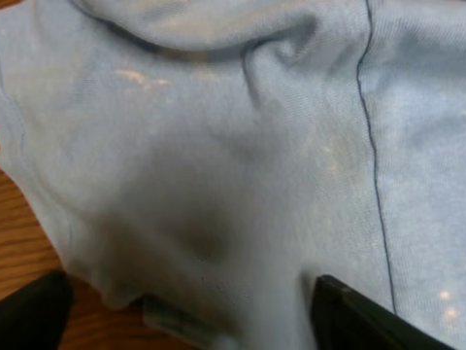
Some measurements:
move needed by the fingertips to reach the light blue cloth garment at (250, 141), gripper frame
A) right by 0.9in, up by 1.2in, forward by 1.6in B) right by 0.9in, down by 1.2in, forward by 1.6in C) left by 0.9in, up by 1.2in, forward by 1.6in D) left by 0.9in, down by 1.2in, forward by 1.6in
Answer: A
